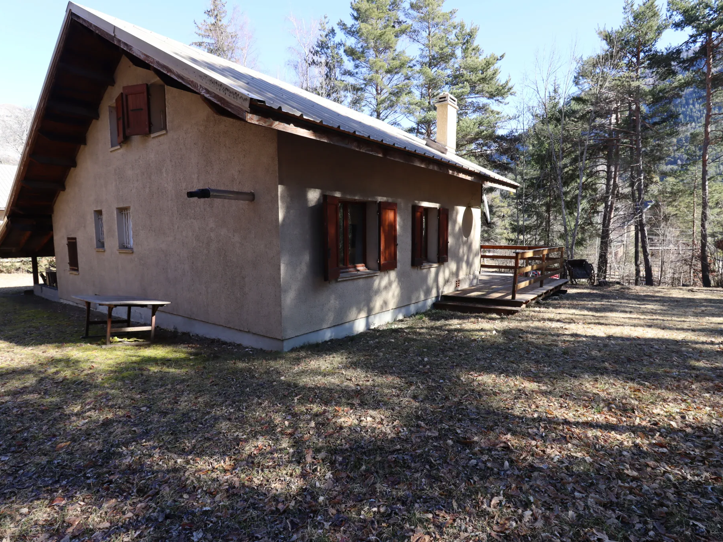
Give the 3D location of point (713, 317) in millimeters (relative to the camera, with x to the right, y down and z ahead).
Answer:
(7827, 1043, 8767)

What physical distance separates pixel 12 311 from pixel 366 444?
37.2 feet

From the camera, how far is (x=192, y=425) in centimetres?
387

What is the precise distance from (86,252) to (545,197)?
2061cm

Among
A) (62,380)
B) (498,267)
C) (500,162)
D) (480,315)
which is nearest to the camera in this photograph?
(62,380)

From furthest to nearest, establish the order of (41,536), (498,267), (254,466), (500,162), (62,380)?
(500,162) > (498,267) > (62,380) > (254,466) > (41,536)

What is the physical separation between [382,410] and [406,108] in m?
20.1

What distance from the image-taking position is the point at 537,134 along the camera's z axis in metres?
18.9

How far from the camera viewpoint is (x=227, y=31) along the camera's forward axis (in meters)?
23.4

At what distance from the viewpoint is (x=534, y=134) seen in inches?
774

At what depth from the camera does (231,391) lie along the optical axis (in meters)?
4.70

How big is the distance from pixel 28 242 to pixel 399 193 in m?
12.4

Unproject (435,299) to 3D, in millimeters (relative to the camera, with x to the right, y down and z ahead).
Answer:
(1859, 703, 9868)

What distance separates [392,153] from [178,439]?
518 centimetres

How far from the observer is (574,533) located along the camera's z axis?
2.45 meters

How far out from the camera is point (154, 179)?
25.7 feet

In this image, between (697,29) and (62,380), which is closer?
(62,380)

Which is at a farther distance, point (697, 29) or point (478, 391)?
point (697, 29)

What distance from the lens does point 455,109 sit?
1246 centimetres

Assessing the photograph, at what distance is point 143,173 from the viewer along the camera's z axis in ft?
26.6

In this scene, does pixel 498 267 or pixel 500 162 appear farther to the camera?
pixel 500 162

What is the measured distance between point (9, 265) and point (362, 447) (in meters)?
25.3

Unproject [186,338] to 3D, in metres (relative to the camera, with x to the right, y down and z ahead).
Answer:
(-3.17, 1.23, 7.24)
